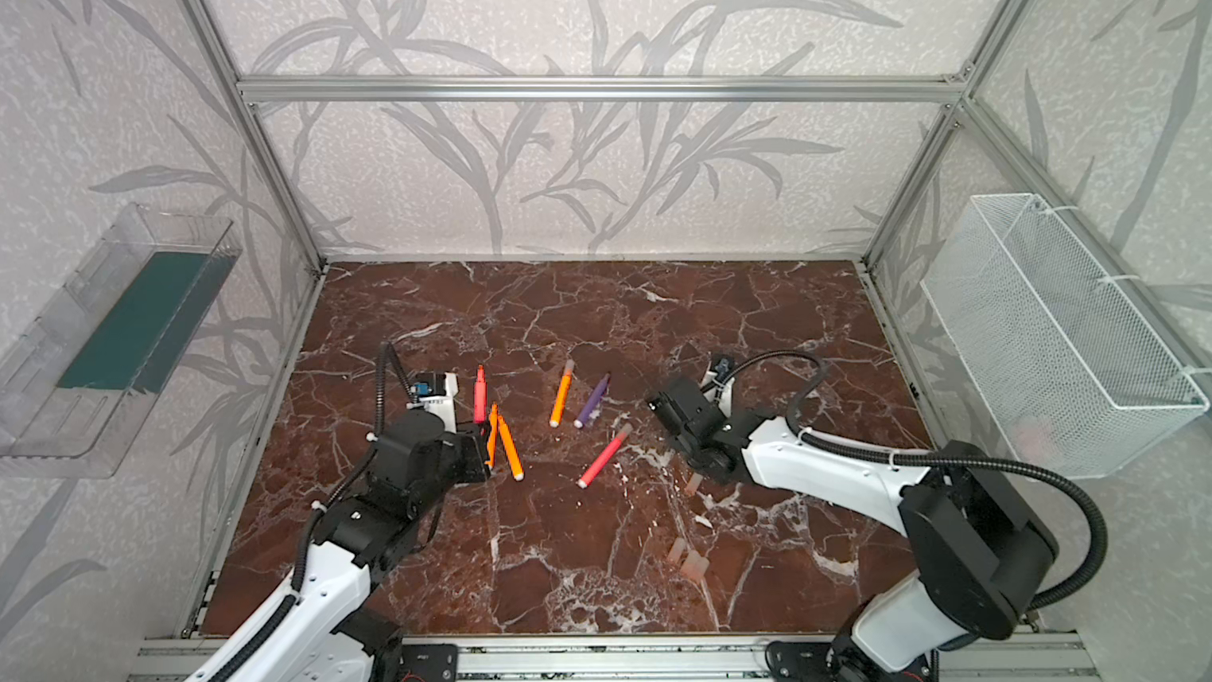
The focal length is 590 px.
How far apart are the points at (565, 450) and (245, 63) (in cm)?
81.2
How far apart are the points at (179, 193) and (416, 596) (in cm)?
67.5
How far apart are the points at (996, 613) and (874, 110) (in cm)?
85.2
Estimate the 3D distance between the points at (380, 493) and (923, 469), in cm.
51.3
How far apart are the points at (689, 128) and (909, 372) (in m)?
0.611
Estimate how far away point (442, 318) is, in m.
1.143
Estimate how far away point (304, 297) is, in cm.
123.9
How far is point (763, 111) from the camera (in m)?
1.032
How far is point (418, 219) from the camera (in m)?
1.203
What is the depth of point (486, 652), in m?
0.785
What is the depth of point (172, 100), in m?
0.842
